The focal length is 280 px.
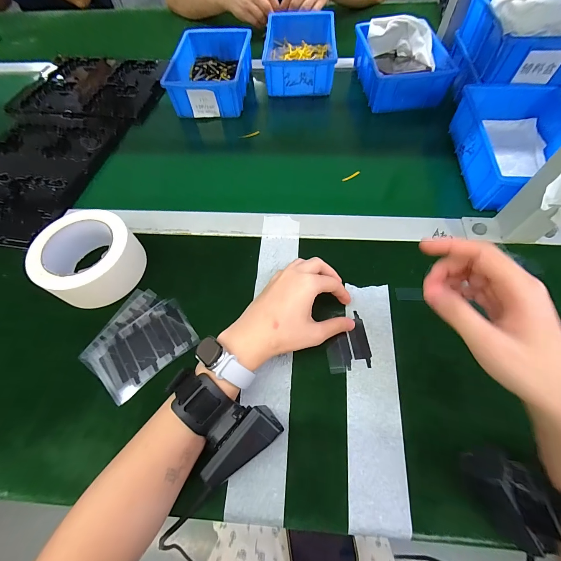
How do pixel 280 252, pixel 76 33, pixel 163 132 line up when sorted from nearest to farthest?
pixel 280 252 → pixel 163 132 → pixel 76 33

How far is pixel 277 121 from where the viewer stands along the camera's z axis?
599 mm

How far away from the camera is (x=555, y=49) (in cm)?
39.0

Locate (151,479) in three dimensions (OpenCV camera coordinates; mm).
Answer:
(-98, 151, 210)

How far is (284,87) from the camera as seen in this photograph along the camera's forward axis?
545mm

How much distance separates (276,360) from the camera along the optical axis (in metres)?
0.301

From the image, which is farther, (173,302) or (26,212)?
(26,212)

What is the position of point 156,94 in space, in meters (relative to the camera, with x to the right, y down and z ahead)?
(-0.259, -0.387, 0.578)

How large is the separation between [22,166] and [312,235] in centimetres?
51.3

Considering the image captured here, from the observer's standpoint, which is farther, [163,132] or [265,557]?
[163,132]

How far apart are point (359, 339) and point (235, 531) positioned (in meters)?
0.308

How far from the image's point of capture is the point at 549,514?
7.19 inches

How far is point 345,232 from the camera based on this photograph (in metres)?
0.381

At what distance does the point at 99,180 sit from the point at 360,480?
0.555 meters

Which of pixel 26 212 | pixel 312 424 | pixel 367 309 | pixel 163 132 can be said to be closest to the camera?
pixel 312 424

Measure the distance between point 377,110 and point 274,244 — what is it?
0.351 m

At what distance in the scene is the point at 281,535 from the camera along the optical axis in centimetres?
34.9

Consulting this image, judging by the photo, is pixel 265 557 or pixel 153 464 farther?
pixel 265 557

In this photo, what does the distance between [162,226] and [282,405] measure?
29.2 cm

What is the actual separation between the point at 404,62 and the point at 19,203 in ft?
2.421

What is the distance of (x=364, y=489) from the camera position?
24.4 cm

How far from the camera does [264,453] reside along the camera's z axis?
260mm

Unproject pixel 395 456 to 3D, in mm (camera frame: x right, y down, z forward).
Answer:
(105, 161, 254)
